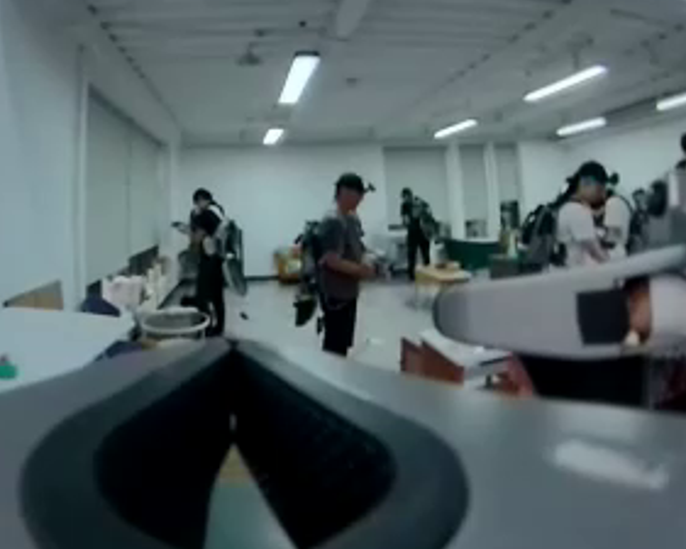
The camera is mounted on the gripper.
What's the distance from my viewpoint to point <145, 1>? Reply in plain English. Point <145, 1> lies at roughly 1.76 m from the camera.
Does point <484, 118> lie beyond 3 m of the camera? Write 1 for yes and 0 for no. 1
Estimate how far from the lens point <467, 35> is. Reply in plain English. Judging by eye, point <467, 35> is 2.93 m from the camera.
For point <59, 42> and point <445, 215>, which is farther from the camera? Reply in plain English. In this photo, of point <59, 42> and point <445, 215>, the more distant one is point <445, 215>.
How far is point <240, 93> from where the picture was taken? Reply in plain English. Point <240, 93> lies at roughly 3.85 m from the camera.
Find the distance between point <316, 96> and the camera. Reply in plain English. The picture puts point <316, 96> at a depth of 4.22 m.
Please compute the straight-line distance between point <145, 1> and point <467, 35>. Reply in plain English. The distance from point <145, 1> to point <467, 35> is 2.78 m.
